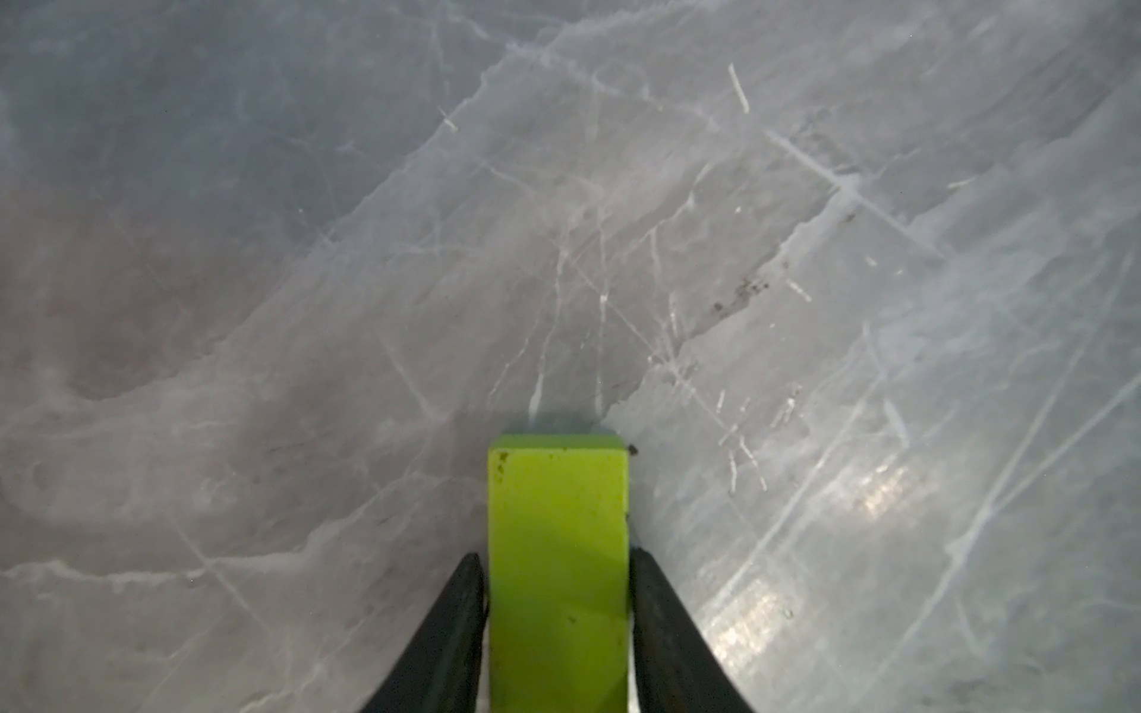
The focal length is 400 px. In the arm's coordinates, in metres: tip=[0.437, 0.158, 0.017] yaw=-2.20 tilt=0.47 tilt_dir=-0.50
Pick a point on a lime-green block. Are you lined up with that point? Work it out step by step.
Lime-green block: pixel (558, 507)
Spot straight below the gripper: (560, 576)
Offset right in the image ≈ 0.000 m
Offset up in the image ≈ 0.019 m
Image right, in the arm's axes = (cos(yaw), sin(yaw)) = (cos(-2.20), sin(-2.20)) = (-0.589, -0.808)
Image up, in the arm's axes = (-sin(yaw), cos(yaw)) = (0.808, -0.589)
Move = offset right · image right + offset up · image up = 0.000 · (-0.589, -0.808) + 0.019 · (0.808, -0.589) = (0.015, -0.011) m
Target = tip + move = (0.437, 0.158) + (0.015, -0.011) = (0.452, 0.147) m
Distance to move = √(0.015² + (-0.011)²) = 0.019 m
Lined up (within 0.02 m)? 0.019 < 0.02, so yes
